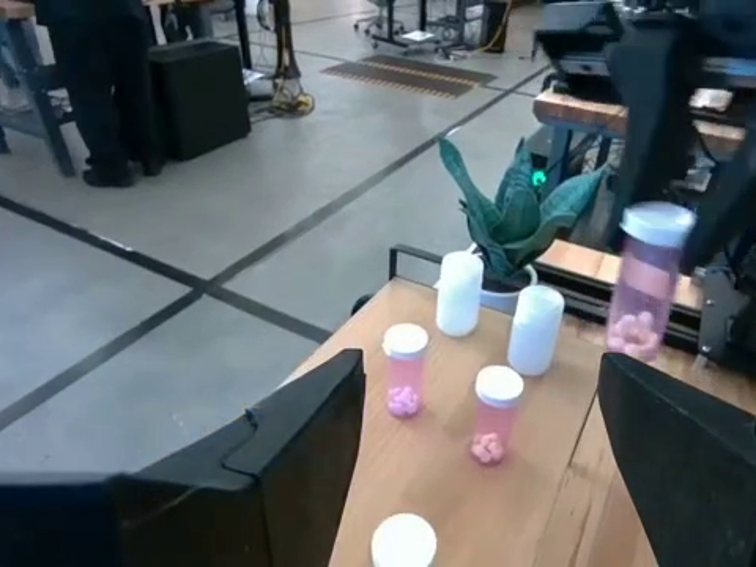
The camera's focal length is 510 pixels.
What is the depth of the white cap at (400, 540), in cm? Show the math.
Real size ≈ 2.6 cm
Opposite edges: (372, 540), (435, 540)
Apparent size = 435 − 372 = 63 px
Distance from the camera = focal length × real size ÷ apparent size = 510 × 2.6 ÷ 63 = 21.0 cm
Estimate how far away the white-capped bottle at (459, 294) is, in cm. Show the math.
Real size ≈ 6.6 cm
Opposite edges: (459, 252), (459, 336)
Apparent size = 336 − 252 = 84 px
Distance from the camera = focal length × real size ÷ apparent size = 510 × 6.6 ÷ 84 = 40.1 cm
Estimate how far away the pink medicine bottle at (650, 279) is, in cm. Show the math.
Real size ≈ 2.2 cm
Opposite edges: (620, 272), (675, 286)
Apparent size = √((675 − 620)² + (286 − 272)²) = 57 px
Distance from the camera = focal length × real size ÷ apparent size = 510 × 2.2 ÷ 57 = 19.7 cm
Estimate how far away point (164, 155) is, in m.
2.919
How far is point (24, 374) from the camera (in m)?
1.587
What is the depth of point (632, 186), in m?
0.203
